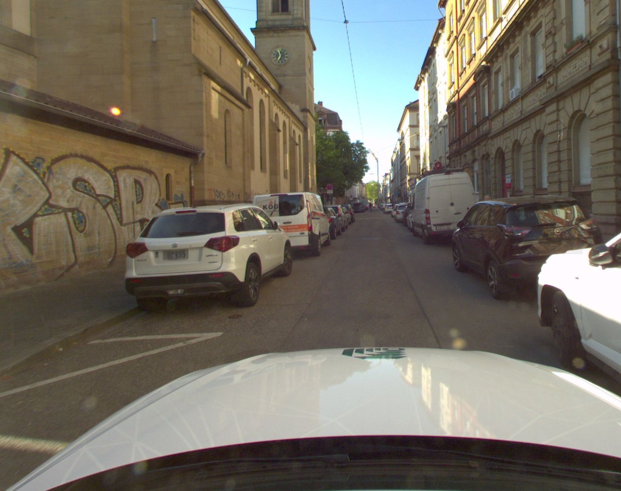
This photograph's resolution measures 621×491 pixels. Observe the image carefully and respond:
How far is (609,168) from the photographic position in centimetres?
792

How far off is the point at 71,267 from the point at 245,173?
35.2 feet

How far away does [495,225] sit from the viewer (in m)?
5.86

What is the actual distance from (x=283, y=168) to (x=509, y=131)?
17203 millimetres

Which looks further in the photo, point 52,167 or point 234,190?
point 234,190

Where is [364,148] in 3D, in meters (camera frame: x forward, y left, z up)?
(54.66, -8.14, 14.11)

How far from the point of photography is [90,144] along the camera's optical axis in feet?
31.5

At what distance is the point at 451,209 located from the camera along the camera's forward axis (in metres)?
13.3

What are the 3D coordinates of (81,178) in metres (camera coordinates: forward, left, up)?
(9.36, 5.01, 1.53)

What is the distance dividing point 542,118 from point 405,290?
9375 millimetres

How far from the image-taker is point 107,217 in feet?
33.7

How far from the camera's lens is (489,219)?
624 cm

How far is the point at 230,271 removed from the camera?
573 cm

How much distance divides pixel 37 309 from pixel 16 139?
11.2 feet

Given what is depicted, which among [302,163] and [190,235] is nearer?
[190,235]

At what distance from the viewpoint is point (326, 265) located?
9.82 m

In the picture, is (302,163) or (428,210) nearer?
(428,210)

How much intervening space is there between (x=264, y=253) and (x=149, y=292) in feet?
6.09

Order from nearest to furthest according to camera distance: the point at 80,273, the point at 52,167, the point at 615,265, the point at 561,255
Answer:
the point at 615,265
the point at 561,255
the point at 52,167
the point at 80,273

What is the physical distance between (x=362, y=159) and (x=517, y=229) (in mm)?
51430

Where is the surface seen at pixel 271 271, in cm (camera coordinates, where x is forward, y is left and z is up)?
(753, 67, -45)

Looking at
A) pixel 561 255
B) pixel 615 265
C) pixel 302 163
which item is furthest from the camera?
pixel 302 163

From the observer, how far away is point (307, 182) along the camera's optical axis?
1461 inches
